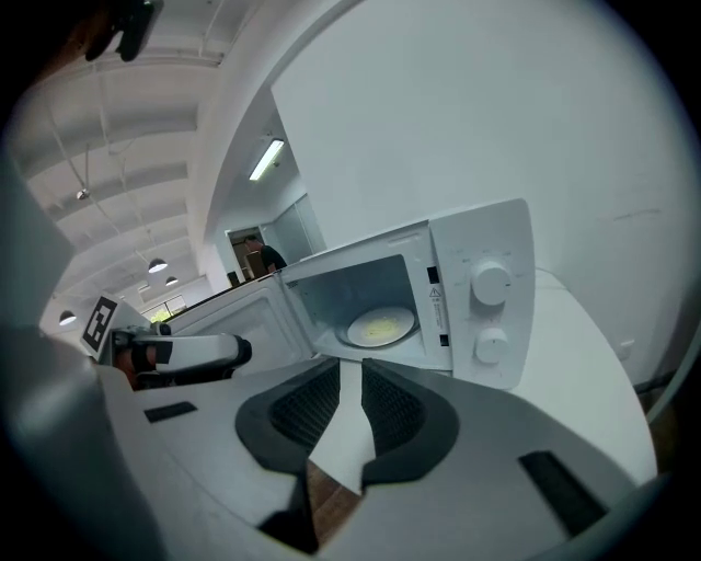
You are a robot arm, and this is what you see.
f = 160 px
- The surface at (294, 248) is how far from the camera (millimetres)?
- About 4186 millimetres.
- camera to the surface at (320, 389) distance pls
Answer in millimetres.
- About 86 millimetres.
- How far does the surface at (368, 168) lie from the point of view of this shot (millimetres)?
- About 542 millimetres.
- distance from camera to the surface at (452, 308) (millimetres)?
- About 165 millimetres.
- For my depth test, please say which of the surface at (257, 205) and the surface at (353, 408) is the farther object.
- The surface at (257, 205).
- Camera-to-surface at (463, 311) range (millimetres)?
- About 158 millimetres.
